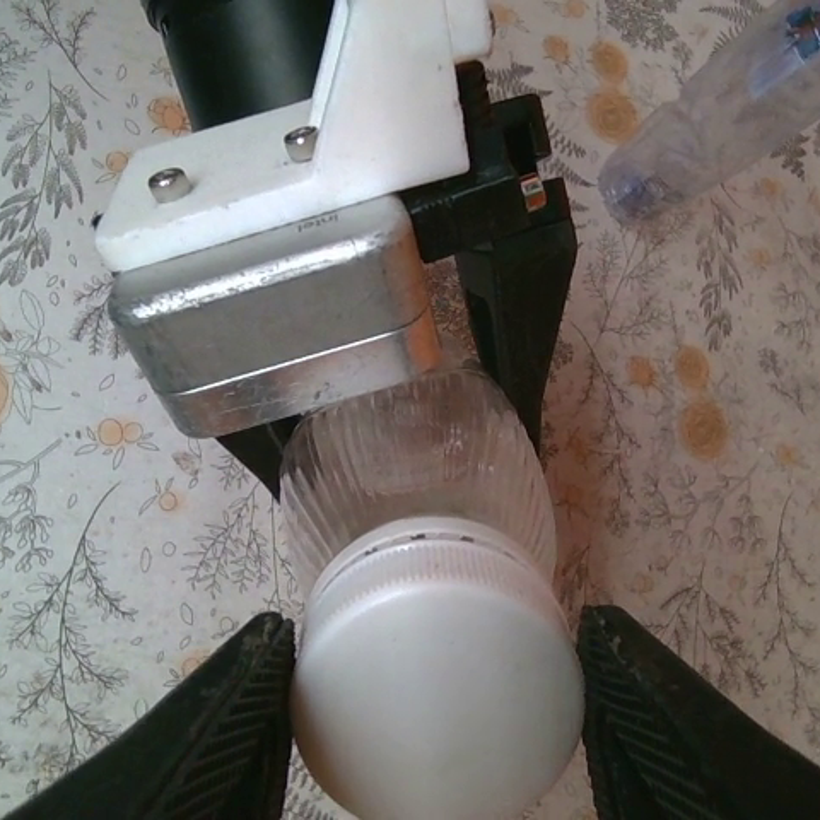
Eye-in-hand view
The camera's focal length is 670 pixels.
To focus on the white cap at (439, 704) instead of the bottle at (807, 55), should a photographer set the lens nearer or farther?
Nearer.
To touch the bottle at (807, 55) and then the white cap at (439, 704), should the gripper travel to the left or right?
Left.
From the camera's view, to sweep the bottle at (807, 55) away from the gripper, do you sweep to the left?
No.
